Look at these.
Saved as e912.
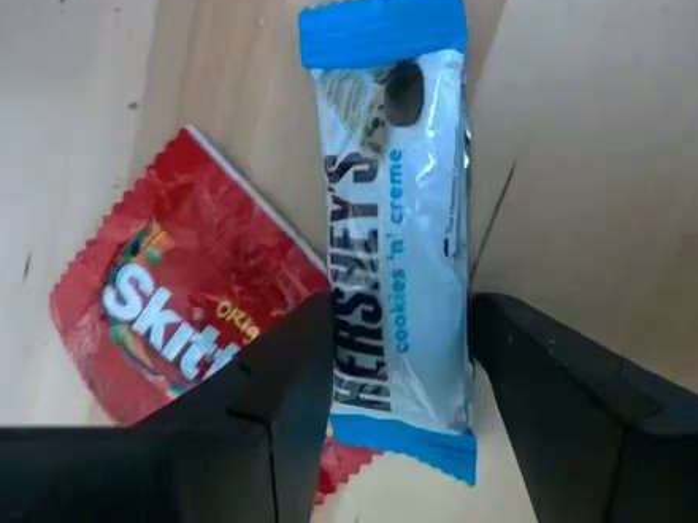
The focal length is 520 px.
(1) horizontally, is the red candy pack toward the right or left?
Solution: left
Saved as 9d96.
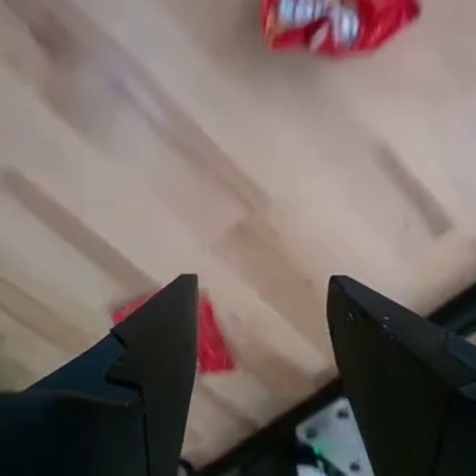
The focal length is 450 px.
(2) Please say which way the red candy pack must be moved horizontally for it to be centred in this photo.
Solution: left
